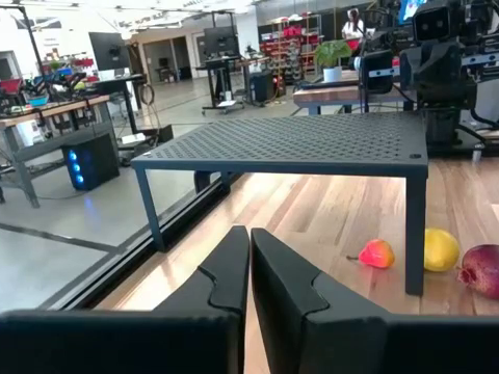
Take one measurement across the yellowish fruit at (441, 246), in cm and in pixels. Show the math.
Actual span ≈ 4.2 cm
Opposite edges: (441, 230), (441, 270)
Span in the image = 270 - 230 = 40 px
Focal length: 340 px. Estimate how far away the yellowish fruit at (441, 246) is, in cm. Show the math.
Distance from the camera = focal length · actual span / span in the image = 340 · 4.2 / 40 = 35.7 cm
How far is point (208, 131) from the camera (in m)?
0.526
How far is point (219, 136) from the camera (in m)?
0.480
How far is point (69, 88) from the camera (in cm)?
245.1
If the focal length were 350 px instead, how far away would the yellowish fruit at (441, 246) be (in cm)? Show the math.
Distance from the camera = focal length · actual span / span in the image = 350 · 4.2 / 40 = 36.8 cm
